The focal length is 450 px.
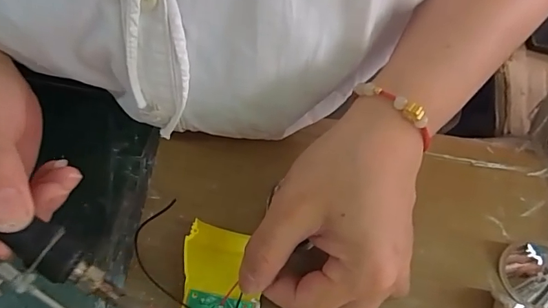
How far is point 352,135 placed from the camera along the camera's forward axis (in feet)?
0.69

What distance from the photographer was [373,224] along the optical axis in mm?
202

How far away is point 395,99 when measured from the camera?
0.21 m

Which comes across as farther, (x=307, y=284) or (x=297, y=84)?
(x=297, y=84)

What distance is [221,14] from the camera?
19.5 centimetres

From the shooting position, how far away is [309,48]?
21.8 cm

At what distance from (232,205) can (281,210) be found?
0.07 meters

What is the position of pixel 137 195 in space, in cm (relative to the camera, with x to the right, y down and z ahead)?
(-8.8, 2.7, 27.7)

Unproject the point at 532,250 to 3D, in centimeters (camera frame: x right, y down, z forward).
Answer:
(15.5, 6.0, 28.5)

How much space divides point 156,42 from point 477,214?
22.4 centimetres

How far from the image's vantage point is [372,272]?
197 millimetres

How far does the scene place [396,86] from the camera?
0.706 ft

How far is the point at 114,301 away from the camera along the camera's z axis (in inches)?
7.17

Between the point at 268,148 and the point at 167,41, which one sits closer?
the point at 167,41

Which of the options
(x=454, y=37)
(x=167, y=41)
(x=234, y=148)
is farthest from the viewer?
(x=234, y=148)

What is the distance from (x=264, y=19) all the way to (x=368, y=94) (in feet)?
0.20

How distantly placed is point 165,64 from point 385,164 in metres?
0.11

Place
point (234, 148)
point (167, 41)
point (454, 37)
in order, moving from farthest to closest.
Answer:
point (234, 148) > point (454, 37) > point (167, 41)

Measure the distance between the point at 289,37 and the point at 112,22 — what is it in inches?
3.05

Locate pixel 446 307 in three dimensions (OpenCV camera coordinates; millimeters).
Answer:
(103, 93, 274)

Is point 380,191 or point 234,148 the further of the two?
point 234,148

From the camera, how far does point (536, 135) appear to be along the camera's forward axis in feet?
1.04
